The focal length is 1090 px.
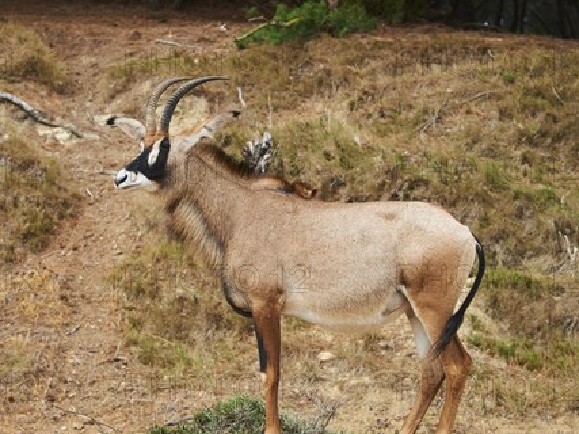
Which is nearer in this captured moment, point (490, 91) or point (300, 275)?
point (300, 275)

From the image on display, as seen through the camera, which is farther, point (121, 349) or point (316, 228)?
point (121, 349)

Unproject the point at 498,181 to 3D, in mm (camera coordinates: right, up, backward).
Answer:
(3104, 535, -16250)

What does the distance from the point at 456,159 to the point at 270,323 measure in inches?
303

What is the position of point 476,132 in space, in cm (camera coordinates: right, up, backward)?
(302, 137, -1762)

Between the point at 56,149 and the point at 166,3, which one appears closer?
the point at 56,149

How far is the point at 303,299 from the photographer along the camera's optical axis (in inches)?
389

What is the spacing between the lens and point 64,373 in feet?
45.6

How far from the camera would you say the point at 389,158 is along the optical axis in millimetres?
16670

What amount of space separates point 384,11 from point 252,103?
498cm

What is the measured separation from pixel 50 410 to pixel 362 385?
3894 mm

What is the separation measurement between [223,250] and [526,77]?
9791mm

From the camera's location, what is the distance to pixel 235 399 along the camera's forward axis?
451 inches

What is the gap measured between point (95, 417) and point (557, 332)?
19.8 ft

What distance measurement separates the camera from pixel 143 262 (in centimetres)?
1548

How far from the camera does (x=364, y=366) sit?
46.1ft

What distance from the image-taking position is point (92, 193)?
1727 cm

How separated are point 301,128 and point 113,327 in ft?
15.3

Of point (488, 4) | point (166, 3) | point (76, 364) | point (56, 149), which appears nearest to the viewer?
point (76, 364)

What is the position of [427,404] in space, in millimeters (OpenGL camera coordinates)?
(1249, -1698, -9878)

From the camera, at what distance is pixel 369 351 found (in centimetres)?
1426

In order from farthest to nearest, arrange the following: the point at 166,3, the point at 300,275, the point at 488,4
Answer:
the point at 488,4 → the point at 166,3 → the point at 300,275

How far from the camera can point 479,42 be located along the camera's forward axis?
2000cm
